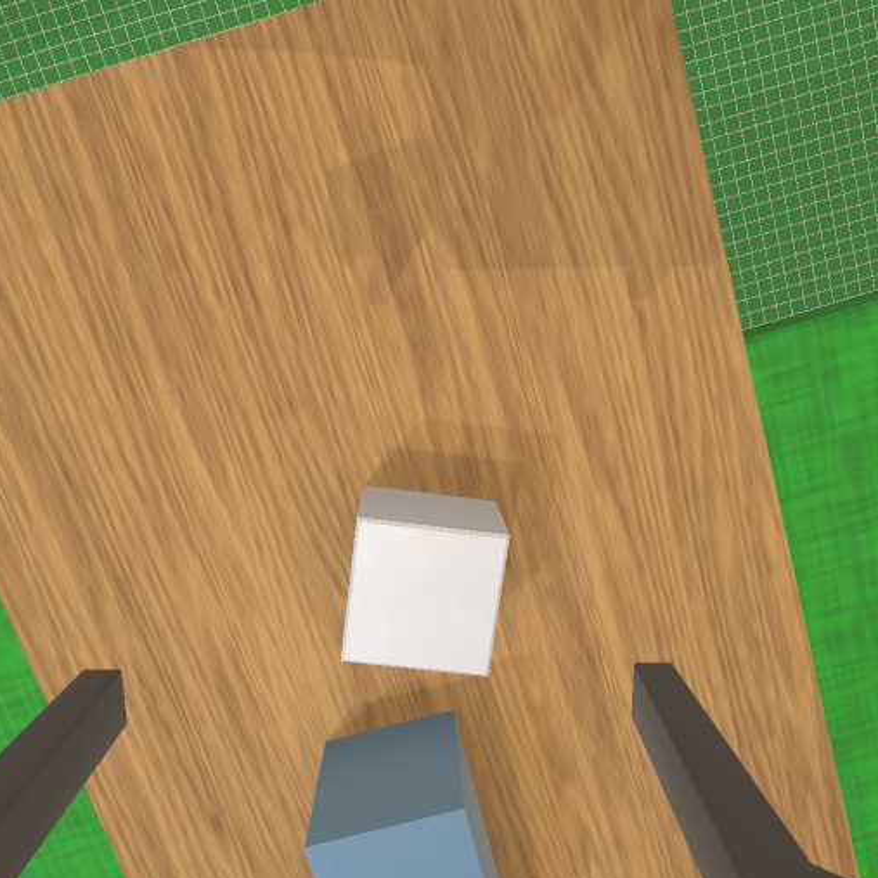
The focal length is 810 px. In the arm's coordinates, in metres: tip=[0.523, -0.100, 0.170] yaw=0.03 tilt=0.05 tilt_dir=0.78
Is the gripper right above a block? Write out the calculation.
Block: at (425, 581)
Where the gripper would land: (398, 461)
Offset right in the image ≈ 0.009 m
Offset up in the image ≈ -0.030 m
Image right, in the arm's axes = (cos(yaw), sin(yaw)) = (cos(0.03), sin(0.03)) = (1.000, 0.030)
Image up, in the arm's axes = (-sin(yaw), cos(yaw)) = (-0.030, 1.000)
Move = offset right * image right + offset up * image up = 0.009 * (1.000, 0.030) + (-0.030) * (-0.030, 1.000) = (0.010, -0.030) m
Goal = tip + move = (0.523, -0.100) + (0.010, -0.030) = (0.533, -0.130) m
Length of the move = sqrt(0.010^2 + (-0.030)^2) = 0.032 m
Lined up (within 0.02 m)? 0.032 >= 0.02, so no
